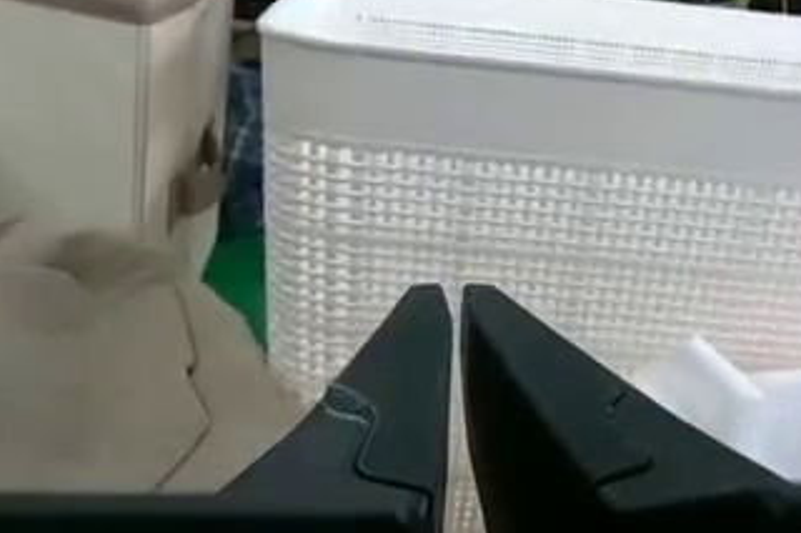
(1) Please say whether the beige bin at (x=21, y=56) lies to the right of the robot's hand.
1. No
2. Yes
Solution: 1
